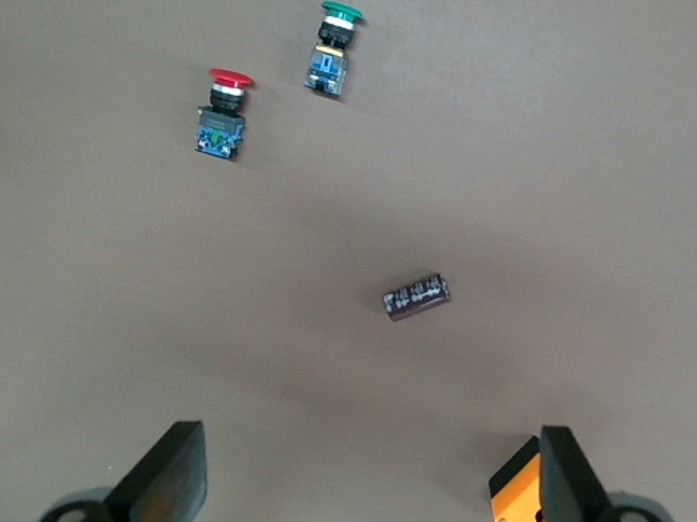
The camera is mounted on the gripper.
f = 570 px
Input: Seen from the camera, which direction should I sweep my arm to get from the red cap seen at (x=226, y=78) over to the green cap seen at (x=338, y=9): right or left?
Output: Right
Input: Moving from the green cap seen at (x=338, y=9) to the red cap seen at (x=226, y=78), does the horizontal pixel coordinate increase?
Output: No
